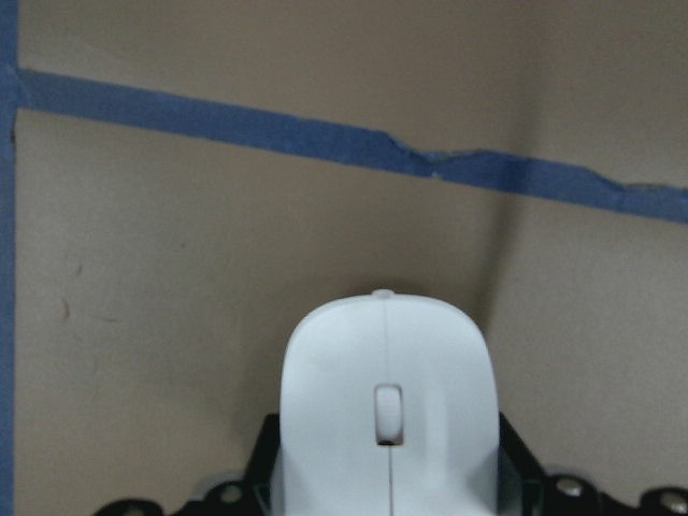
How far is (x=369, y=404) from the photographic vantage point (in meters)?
0.122

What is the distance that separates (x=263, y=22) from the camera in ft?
0.402

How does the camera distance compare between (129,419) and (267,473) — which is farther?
(129,419)

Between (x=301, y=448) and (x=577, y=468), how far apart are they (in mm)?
87

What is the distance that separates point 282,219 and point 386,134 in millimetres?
36

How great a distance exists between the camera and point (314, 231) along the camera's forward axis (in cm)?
13.5

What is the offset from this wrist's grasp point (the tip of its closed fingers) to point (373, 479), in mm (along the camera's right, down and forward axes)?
(-5, -5, -37)

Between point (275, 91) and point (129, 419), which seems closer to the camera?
point (275, 91)

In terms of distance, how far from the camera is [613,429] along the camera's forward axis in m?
0.147

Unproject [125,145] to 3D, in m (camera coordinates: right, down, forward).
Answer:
(-0.059, -0.029, 0.130)

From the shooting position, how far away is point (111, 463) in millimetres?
153

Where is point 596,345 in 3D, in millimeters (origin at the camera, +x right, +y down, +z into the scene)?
(70, 26, 141)

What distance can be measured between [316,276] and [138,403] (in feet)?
0.220

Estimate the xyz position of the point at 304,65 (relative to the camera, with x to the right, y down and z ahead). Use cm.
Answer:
(-1.1, -4.8, 12.5)

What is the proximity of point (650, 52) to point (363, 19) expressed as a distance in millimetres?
72

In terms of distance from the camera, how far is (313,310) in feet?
0.459

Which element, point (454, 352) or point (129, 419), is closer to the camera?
point (454, 352)

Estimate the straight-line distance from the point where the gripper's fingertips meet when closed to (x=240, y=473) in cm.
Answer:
4.6

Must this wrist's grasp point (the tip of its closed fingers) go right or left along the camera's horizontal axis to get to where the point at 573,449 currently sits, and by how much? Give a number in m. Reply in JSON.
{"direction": "right", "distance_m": 0.056}

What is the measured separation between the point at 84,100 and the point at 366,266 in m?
0.085

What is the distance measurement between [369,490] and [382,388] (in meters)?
0.025

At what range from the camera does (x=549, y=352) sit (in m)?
0.142

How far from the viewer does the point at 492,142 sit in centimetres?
12.8

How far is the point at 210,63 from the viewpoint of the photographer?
125 millimetres
